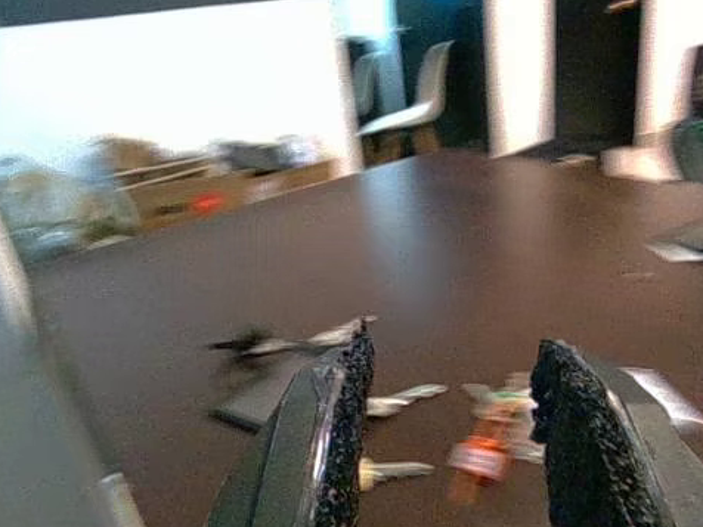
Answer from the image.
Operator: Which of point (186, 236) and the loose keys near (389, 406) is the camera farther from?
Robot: point (186, 236)
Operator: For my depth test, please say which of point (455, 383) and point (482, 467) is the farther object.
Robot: point (455, 383)
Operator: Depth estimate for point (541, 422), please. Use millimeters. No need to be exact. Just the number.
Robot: 104
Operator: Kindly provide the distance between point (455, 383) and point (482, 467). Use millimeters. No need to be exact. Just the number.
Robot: 82
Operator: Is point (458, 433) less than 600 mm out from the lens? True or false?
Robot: true
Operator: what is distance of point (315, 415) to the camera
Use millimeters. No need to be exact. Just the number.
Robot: 85
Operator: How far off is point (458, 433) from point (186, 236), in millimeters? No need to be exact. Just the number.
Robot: 593
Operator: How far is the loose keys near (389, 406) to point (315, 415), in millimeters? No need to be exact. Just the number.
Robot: 289
